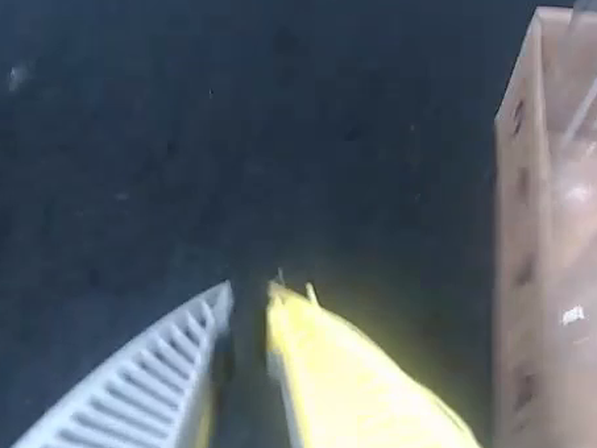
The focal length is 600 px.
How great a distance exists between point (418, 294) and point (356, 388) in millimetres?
114

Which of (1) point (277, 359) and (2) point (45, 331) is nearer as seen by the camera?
(1) point (277, 359)

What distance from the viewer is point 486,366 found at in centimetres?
19.5

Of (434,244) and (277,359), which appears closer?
(277,359)

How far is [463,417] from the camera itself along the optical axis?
0.18m

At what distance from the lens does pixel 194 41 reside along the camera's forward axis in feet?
0.94

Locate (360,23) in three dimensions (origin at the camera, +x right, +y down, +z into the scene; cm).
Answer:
(3.0, -9.9, 29.3)

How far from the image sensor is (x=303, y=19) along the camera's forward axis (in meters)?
0.29

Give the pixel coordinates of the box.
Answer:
(523, 239)

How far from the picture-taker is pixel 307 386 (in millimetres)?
101

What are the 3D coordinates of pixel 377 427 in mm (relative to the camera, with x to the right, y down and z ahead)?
(12, 31, 91)

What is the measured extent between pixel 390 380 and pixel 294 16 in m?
0.23

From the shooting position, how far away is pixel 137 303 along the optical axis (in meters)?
0.21

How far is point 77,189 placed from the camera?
0.23 metres

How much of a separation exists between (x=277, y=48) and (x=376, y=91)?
54mm

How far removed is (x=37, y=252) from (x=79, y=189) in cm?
3.0

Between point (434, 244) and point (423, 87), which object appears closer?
point (434, 244)

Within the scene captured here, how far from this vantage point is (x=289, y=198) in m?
0.23
